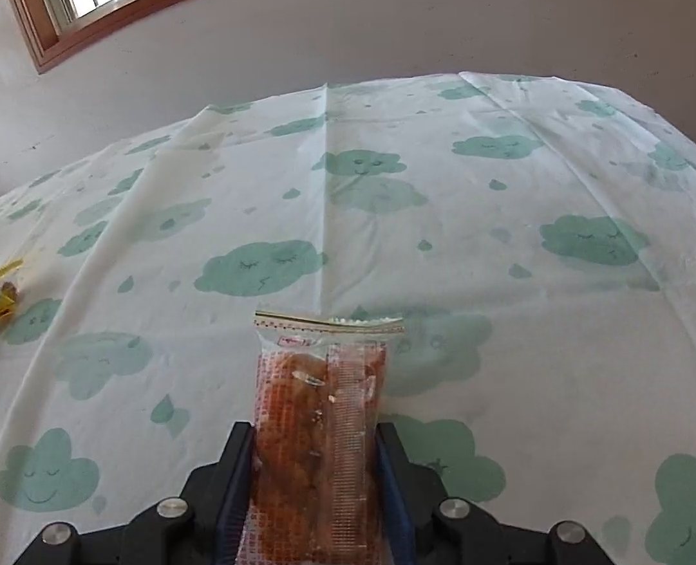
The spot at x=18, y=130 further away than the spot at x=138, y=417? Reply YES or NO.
YES
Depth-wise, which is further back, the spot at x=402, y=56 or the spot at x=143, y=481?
the spot at x=402, y=56
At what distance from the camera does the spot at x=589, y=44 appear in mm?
877 millimetres
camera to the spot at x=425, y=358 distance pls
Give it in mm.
149 millimetres
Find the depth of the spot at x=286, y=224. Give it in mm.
232 millimetres
